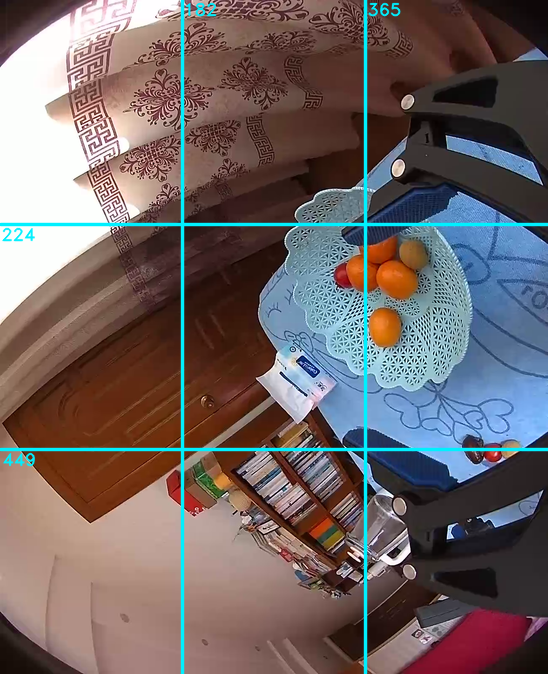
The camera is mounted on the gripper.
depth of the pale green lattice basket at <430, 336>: 9.4 in
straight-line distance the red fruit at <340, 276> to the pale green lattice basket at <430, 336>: 4.7 in
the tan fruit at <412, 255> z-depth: 7.7 in
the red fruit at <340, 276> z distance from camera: 11.0 in
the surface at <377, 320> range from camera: 10.4 in
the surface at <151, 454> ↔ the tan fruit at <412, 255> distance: 58.2 in
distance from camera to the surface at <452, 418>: 11.1 in
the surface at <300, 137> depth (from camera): 22.7 in
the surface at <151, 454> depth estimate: 47.8 in
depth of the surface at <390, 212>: 3.1 in
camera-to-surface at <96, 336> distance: 32.1 in
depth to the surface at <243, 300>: 55.3 in
